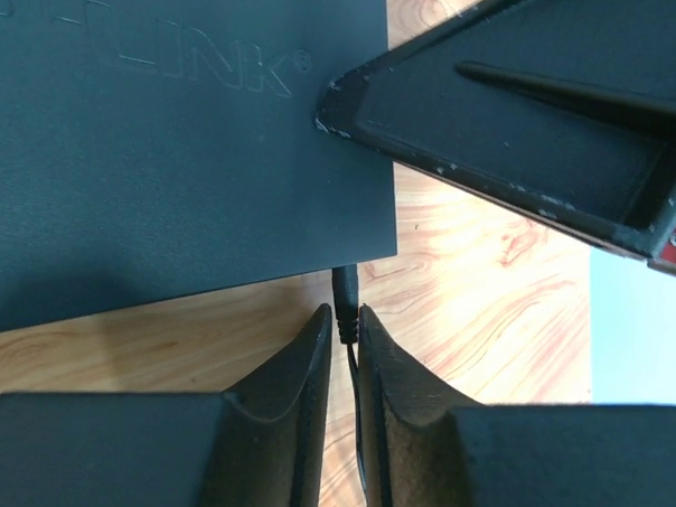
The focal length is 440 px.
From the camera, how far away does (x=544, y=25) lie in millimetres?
88

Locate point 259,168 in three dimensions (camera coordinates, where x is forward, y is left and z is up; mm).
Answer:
(102, 18, 20)

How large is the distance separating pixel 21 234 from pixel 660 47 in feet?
0.382

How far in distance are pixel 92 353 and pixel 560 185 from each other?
0.108 metres

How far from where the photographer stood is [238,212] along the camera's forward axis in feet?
0.322

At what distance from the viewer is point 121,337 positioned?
0.343 ft

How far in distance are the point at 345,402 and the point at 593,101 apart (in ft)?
0.412

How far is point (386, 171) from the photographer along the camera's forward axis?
0.135m

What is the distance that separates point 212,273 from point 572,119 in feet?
0.264

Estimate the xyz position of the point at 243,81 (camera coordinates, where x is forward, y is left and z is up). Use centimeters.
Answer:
(9.8, 2.1, 3.8)

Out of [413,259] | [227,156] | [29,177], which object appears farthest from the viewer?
[413,259]

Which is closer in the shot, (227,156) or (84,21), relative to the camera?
(84,21)

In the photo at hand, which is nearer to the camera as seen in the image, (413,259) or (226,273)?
(226,273)

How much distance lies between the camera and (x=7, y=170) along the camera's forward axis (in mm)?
68

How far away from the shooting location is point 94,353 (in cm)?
10.0

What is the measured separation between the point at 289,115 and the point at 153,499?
0.304 feet

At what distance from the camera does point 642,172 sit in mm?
80

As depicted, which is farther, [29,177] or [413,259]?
[413,259]

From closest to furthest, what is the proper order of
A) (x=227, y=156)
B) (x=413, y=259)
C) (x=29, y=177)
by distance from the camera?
(x=29, y=177), (x=227, y=156), (x=413, y=259)

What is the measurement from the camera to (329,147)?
0.385 ft

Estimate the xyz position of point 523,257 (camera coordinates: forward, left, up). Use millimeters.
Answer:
(280, -120, -3)

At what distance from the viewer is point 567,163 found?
0.281ft

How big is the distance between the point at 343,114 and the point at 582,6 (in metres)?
0.054
